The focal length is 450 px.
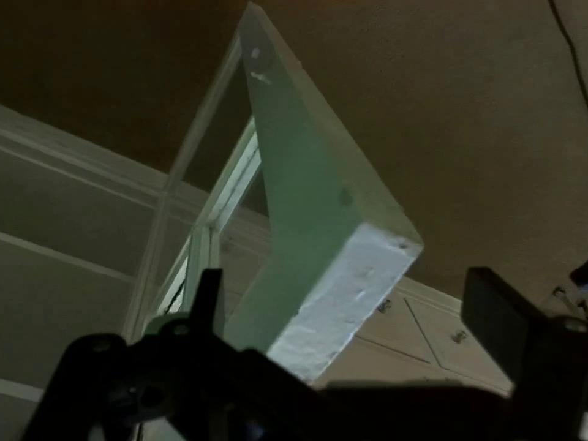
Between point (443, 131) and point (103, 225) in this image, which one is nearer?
point (103, 225)

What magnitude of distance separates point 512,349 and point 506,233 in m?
1.44

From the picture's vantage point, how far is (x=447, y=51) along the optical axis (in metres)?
1.13

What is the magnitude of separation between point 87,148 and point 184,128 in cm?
24.6

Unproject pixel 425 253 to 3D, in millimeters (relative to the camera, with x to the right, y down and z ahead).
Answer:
(409, 103, 1444)

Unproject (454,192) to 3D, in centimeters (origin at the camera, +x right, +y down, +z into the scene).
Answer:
(46.2, -8.1, 134.5)

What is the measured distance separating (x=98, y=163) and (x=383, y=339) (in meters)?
0.85

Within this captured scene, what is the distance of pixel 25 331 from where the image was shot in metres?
0.82

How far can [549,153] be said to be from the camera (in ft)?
4.32

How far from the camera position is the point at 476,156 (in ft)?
4.24

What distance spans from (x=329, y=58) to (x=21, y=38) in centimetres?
70.5

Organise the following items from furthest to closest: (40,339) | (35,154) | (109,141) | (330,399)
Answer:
(109,141) > (35,154) > (40,339) > (330,399)

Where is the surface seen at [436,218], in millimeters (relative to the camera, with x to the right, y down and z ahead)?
(424, -4, 1385)

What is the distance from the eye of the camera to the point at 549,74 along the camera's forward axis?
1.20 m

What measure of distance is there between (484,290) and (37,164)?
1078 mm

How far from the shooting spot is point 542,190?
4.536ft

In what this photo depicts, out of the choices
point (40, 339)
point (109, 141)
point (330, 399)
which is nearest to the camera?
point (330, 399)

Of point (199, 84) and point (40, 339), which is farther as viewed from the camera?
point (199, 84)

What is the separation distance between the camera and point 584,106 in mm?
1256

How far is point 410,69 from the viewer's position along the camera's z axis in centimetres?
113.9

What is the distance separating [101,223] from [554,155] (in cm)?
123.9

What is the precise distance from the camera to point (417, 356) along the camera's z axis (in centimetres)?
120.1

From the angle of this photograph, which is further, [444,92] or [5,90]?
[444,92]
